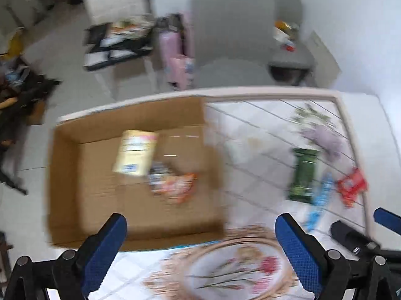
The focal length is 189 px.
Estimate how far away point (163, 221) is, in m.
0.37
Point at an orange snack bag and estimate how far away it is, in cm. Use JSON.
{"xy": [175, 186], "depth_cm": 34.5}
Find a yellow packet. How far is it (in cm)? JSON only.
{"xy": [135, 152], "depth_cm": 36.2}
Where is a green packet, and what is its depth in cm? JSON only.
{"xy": [302, 174], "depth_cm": 37.1}
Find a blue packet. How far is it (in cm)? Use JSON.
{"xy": [320, 203], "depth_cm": 36.9}
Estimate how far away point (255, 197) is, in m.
0.39
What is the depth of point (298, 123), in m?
0.44
